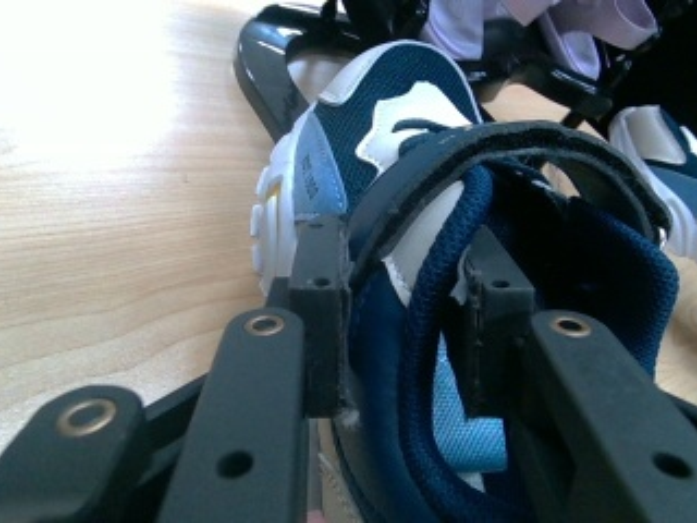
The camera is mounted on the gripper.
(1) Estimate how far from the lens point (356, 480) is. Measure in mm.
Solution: 96 mm from the camera.
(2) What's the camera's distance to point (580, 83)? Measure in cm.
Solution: Around 33.1 cm.
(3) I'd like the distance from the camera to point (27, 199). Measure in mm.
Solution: I'd estimate 209 mm.
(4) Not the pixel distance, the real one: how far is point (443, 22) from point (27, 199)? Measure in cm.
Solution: Straight line: 21.5 cm.
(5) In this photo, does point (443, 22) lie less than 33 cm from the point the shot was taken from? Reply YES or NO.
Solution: YES
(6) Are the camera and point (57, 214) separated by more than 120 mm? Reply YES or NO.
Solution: YES
